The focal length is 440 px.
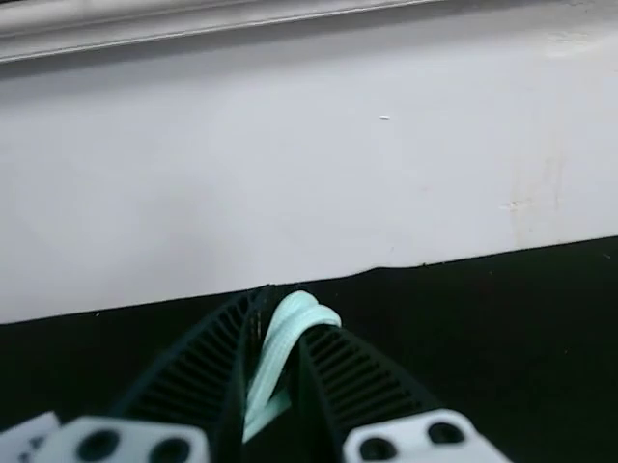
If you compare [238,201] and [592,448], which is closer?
[592,448]

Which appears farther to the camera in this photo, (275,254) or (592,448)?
(275,254)

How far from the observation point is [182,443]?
0.244 ft

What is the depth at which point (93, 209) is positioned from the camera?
433 mm

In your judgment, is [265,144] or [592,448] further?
[265,144]

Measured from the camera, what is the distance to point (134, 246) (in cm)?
44.3

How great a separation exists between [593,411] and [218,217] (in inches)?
13.36

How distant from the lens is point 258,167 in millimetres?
431

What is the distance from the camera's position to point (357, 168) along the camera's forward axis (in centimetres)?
43.8

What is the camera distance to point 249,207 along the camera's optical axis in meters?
0.438

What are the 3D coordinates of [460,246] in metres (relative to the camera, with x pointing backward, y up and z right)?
(-0.450, -0.022, 0.158)

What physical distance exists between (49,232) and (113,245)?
6.2 centimetres

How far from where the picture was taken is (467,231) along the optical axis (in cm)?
45.0

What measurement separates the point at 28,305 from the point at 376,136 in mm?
386

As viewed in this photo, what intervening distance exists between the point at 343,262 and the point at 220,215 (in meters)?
0.134

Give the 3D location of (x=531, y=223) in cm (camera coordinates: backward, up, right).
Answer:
(-45.2, 0.2, 23.2)

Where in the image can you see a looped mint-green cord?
(294,322)

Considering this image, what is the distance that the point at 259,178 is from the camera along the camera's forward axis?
43.4cm
